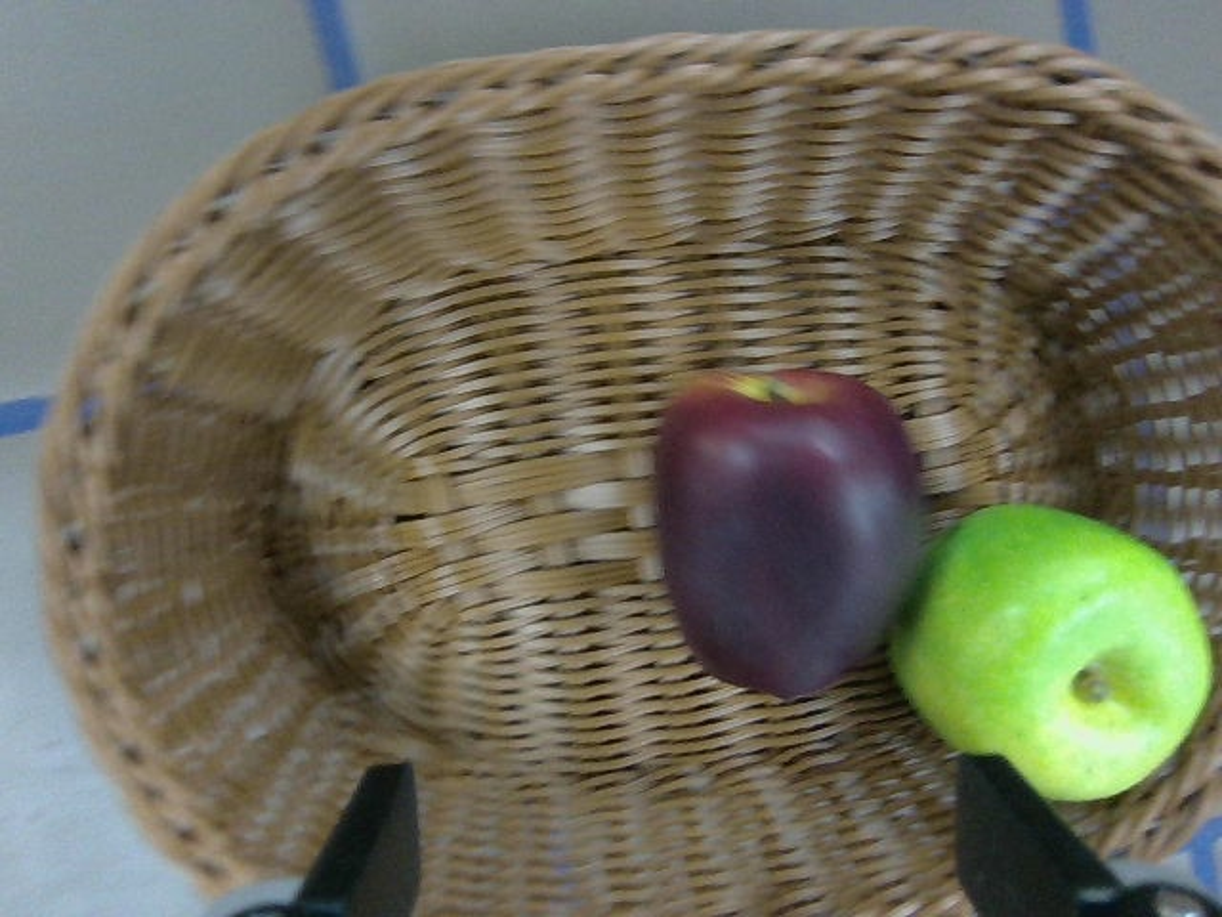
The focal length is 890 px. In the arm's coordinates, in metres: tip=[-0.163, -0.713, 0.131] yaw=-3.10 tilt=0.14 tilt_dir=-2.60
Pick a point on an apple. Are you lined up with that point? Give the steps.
Apple: at (821, 507)
Spot straight below the gripper: (607, 628)
Error right in the picture ≈ 0.050 m
Error up in the picture ≈ 0.041 m
Picture right, in the arm's axes = (cos(yaw), sin(yaw)) = (cos(-3.10), sin(-3.10)) = (-0.999, -0.042)
Picture up, in the arm's axes = (-sin(yaw), cos(yaw)) = (0.042, -0.999)
Move = error right × picture right + error up × picture up = 0.050 × (-0.999, -0.042) + 0.041 × (0.042, -0.999) = (-0.048, -0.043) m
Target = tip + move = (-0.163, -0.713) + (-0.048, -0.043) = (-0.211, -0.756) m
Length of the move = √((-0.048)² + (-0.043)²) = 0.064 m
Lined up (within 0.02 m)? 0.064 ≥ 0.02, so no
